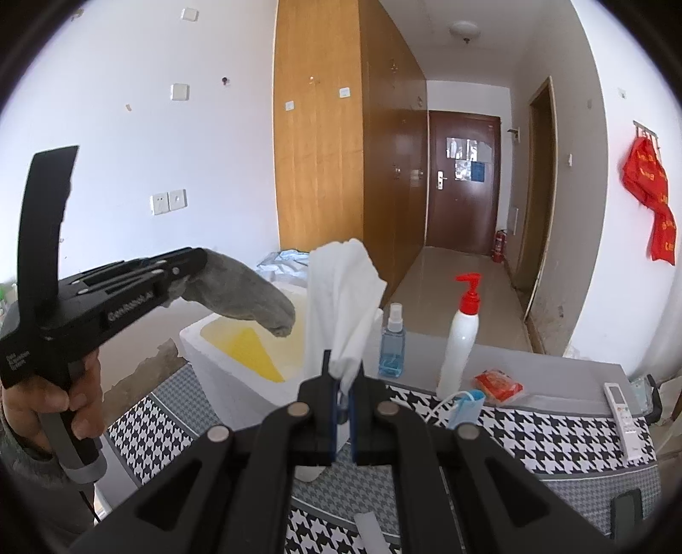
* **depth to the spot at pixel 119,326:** 90 mm
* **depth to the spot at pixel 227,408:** 256 mm
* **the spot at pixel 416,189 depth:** 2659 mm
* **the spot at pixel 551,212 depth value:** 1381 mm
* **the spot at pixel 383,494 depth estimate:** 230 mm
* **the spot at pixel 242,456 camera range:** 62 mm
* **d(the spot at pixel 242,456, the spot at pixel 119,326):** 88 mm
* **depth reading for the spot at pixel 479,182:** 2984 mm
